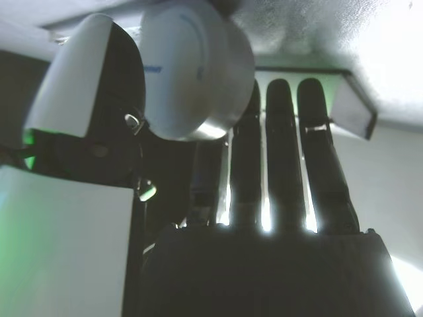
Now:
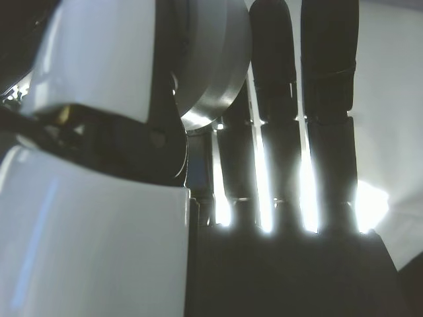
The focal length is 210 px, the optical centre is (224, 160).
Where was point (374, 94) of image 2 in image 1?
[414, 199]
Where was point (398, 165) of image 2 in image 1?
out of view
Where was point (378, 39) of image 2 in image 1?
[411, 157]
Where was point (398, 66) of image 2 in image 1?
out of view
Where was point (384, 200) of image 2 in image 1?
out of view
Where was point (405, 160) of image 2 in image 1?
out of view
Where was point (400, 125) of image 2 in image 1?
out of view
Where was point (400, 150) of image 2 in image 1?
out of view
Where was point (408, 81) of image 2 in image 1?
out of view
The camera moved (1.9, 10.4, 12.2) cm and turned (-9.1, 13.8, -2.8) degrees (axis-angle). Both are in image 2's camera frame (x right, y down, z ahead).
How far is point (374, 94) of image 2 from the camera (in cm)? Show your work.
Same point in image 1: (414, 199)
Lens distortion: too large to triangulate
Depth ≈ 26.0 cm
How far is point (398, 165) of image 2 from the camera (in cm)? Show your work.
Same point in image 1: out of view, so can't triangulate
Depth ≈ 26.1 cm
